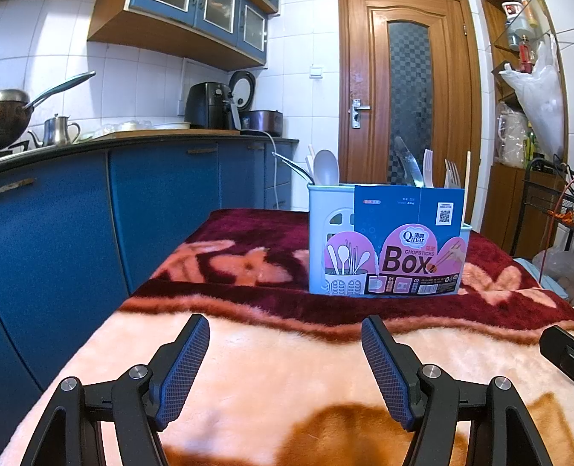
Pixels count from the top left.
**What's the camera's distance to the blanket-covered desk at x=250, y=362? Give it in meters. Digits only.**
0.172

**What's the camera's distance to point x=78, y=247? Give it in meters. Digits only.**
0.468

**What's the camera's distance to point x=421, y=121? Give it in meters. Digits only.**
1.275

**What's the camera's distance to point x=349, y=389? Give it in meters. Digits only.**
0.148

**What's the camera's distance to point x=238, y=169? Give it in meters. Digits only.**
1.082

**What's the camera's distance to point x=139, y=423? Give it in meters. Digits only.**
0.047

